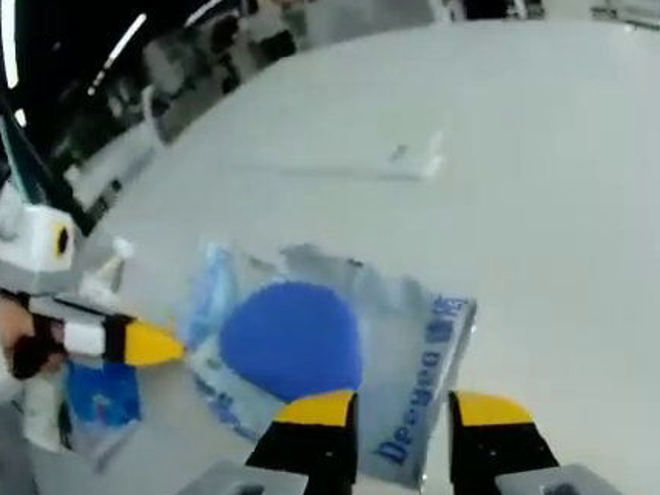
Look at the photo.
- the strip at (434,164) camera depth: 0.258 metres
- camera range to the spot at pixel (549,10): 1.599 metres
- 3D distance between the bag at (424,332) and the strip at (434,164): 0.160 metres
- d(the spot at pixel (138,353), the spot at pixel (330,48)): 0.865 metres
- estimated depth of the bag at (424,332): 0.153 metres
- sensor-to-spot at pixel (138,353) distance: 0.202 metres
- distance between the spot at pixel (389,309) and the spot at pixel (222,76): 4.844 metres
- measured distance the spot at pixel (609,415) to the spot at pixel (654,377): 0.032 metres
